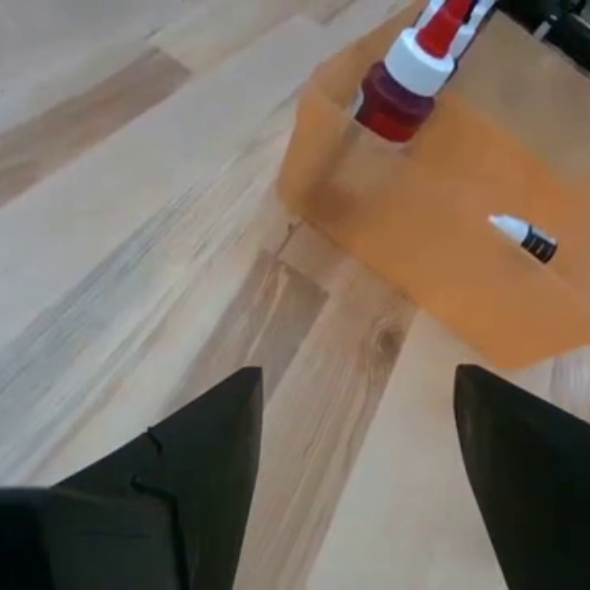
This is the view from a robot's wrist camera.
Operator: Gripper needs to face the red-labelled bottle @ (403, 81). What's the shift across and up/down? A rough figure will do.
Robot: 3 centimeters right and 7 centimeters up
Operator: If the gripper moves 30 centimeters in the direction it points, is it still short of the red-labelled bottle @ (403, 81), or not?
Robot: no
